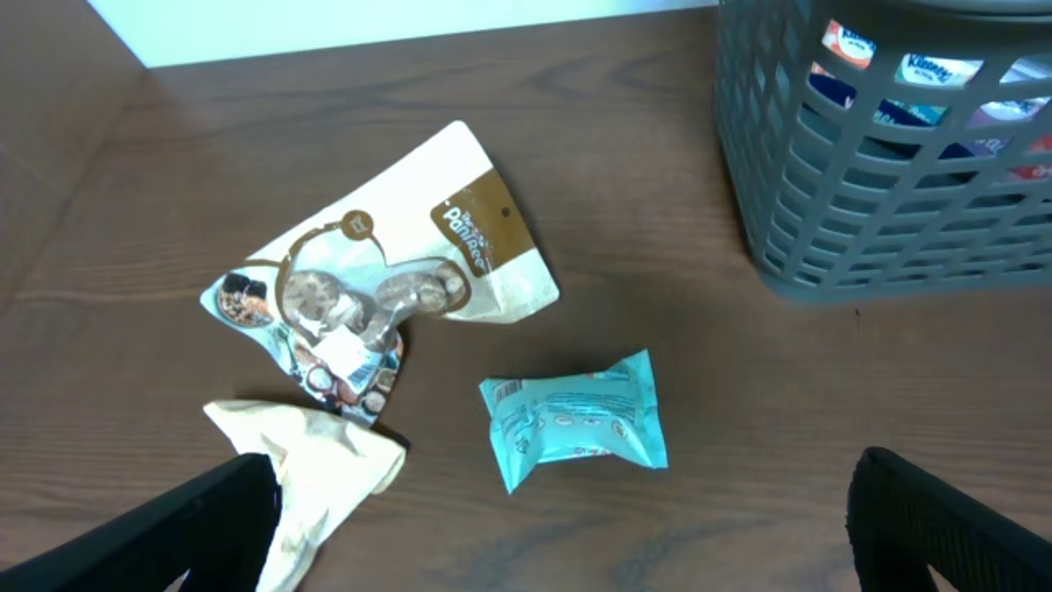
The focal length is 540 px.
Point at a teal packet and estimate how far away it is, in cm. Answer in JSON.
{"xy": [579, 416], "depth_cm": 34.4}
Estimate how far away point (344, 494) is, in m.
0.364
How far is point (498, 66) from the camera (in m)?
0.586
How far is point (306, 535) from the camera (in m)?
0.349
